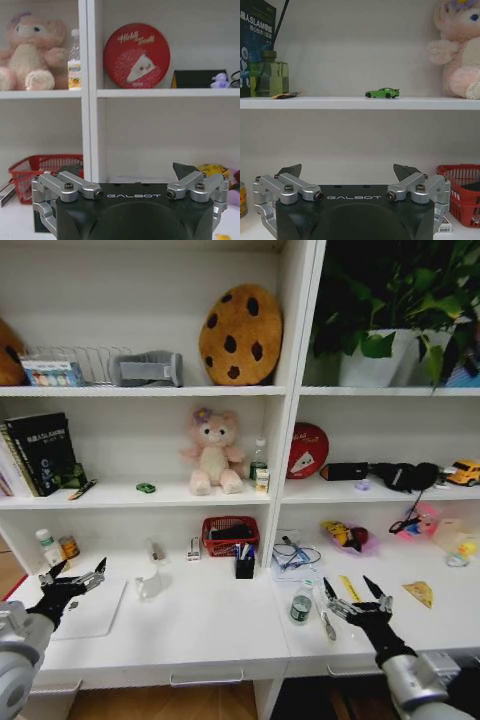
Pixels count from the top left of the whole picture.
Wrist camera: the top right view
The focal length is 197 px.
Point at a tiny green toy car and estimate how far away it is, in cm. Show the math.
Pixel: (382, 93)
Opposite edges: (365, 92), (399, 92)
Span in pixels = 399 - 365 = 34 px
Actual span ≈ 8.1 cm
Distance = focal length * actual span / span in pixels = 197 * 8.1 / 34 = 46.9 cm
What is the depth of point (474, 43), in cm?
49.5
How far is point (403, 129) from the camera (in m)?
0.646
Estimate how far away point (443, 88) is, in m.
0.560
